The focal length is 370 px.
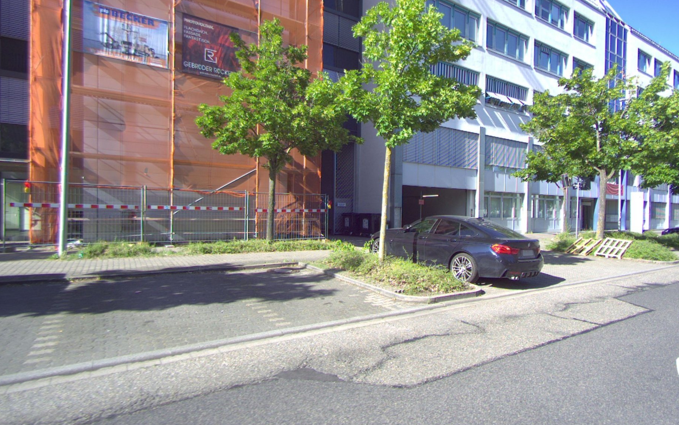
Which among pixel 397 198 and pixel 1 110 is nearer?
pixel 1 110

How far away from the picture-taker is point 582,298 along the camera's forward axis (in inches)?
261

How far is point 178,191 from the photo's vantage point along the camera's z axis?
1416 cm

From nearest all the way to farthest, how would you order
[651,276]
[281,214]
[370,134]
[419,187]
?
[651,276]
[281,214]
[370,134]
[419,187]

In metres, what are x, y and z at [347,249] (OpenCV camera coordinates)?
(0.20, 0.89, 9.27)

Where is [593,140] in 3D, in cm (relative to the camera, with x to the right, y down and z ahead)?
(1048, -287, 1519)

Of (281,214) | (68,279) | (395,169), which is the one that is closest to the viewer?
(68,279)

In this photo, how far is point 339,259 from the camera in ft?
29.4

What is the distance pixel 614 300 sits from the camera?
21.6ft

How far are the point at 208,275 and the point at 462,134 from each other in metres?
19.5

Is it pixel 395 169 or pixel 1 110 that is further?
pixel 395 169

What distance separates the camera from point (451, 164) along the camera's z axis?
22.5 meters

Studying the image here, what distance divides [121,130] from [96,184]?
2.06m

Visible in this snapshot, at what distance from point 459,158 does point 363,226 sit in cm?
771

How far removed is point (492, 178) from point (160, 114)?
20.2 meters

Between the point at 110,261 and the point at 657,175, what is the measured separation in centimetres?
2592

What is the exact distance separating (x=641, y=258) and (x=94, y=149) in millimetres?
19057

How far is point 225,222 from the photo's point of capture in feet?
49.7

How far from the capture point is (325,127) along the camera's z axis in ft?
40.6

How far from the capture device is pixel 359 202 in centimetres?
2231

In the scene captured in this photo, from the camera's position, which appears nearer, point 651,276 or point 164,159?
point 651,276

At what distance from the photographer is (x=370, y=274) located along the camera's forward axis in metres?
7.67

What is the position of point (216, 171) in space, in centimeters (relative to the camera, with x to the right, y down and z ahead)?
(-500, -160, 1491)
